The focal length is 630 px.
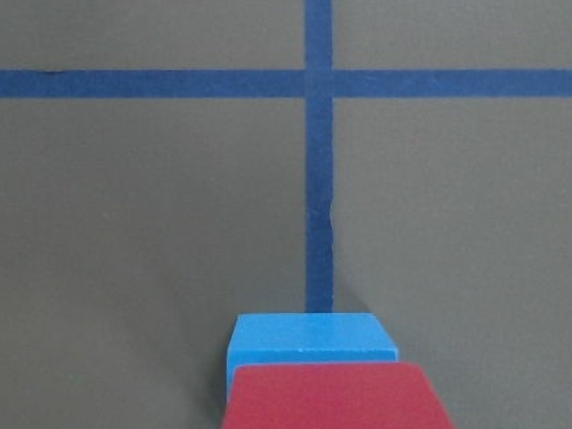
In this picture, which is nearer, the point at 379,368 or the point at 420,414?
the point at 420,414

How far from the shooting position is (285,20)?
0.221m

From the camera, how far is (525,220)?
0.741 ft

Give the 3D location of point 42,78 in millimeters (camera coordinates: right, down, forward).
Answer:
(-87, -48, 221)

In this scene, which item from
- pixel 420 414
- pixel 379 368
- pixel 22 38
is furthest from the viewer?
pixel 22 38

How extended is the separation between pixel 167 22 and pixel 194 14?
0.010 m

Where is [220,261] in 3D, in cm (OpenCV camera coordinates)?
(-2.3, 1.7, 22.6)

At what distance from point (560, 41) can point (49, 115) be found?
0.185m

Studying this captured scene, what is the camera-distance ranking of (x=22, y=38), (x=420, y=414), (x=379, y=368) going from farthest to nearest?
(x=22, y=38), (x=379, y=368), (x=420, y=414)

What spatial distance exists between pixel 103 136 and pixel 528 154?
0.153m

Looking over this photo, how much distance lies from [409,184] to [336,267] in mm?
40

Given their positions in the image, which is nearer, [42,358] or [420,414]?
[420,414]

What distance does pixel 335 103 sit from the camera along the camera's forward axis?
0.223m

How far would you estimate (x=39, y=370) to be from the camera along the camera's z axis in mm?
227

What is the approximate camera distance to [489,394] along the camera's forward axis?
0.229 metres

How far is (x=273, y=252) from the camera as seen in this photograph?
22.6cm

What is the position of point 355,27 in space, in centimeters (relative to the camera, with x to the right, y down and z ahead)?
(2.5, -6.7, 22.1)

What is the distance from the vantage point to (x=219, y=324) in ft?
0.744

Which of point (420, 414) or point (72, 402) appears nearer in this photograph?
point (420, 414)

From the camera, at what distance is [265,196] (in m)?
0.224

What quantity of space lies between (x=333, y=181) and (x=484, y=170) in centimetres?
5.5

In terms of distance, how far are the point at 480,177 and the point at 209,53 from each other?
4.22 inches

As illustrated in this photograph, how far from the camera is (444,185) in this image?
0.225m
